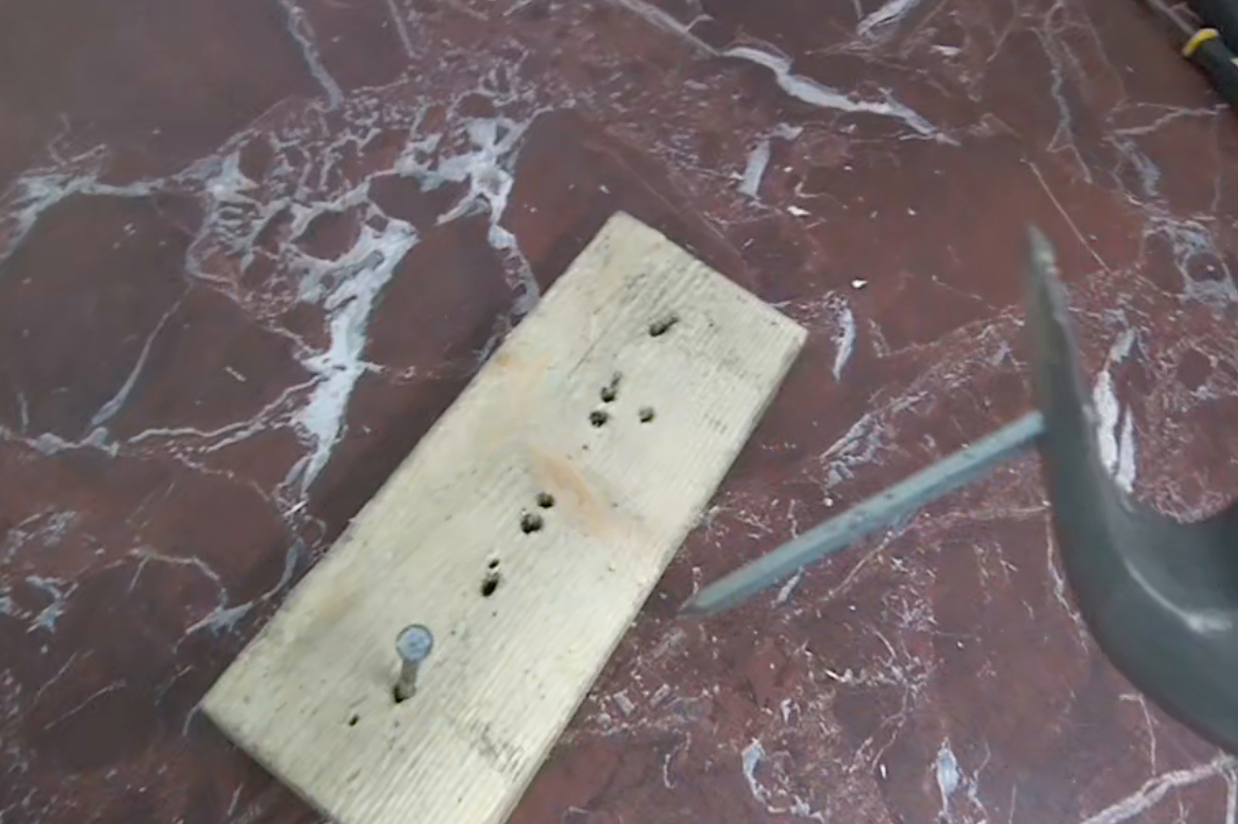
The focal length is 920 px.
If you measured the board with a tape, what would you get along its longest side? A rough figure will do.
Roughly 20 cm.

How wide is the board, so I know how far to open the claw? A rough figure will do.
Just about 8 cm.

How far is the board from where the picture was taken? A rough figure will do.
Around 27 cm.

